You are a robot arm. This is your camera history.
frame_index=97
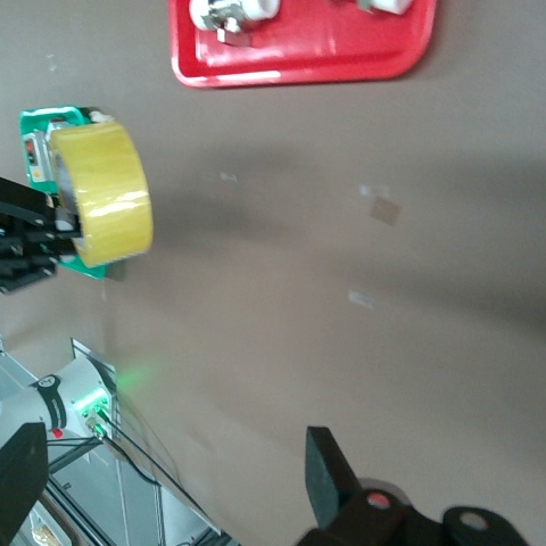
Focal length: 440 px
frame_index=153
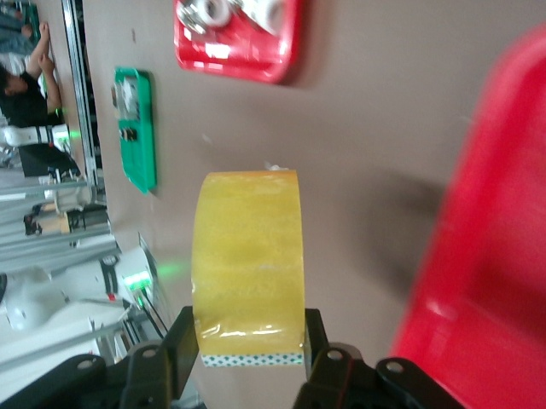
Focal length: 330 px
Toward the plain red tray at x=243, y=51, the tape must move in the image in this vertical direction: up.
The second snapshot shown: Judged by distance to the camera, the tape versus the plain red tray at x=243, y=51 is closer.
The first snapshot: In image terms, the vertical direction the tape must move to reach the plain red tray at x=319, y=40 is up.
